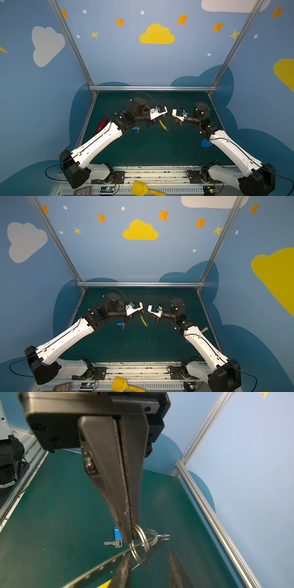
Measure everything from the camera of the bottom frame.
Q1. How far is the keys @ (x=116, y=541) displaced sideways from the gripper fingers? Tell me briefly.
A1. About 0.094 m to the left.

Q2. Is the keys @ (x=116, y=541) still farther away than 0.5 m along the line the tool tip is pointing? Write 1 for yes and 0 for no.
A2. 0

